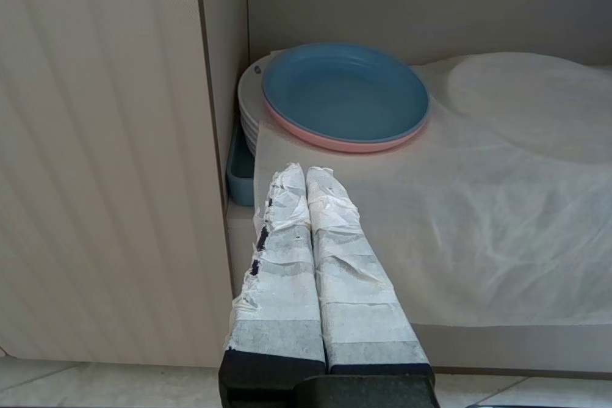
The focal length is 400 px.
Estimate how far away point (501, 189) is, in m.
0.40
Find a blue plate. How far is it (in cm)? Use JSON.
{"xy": [345, 91], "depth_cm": 48.1}
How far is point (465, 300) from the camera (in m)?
0.48
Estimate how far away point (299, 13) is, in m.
0.61
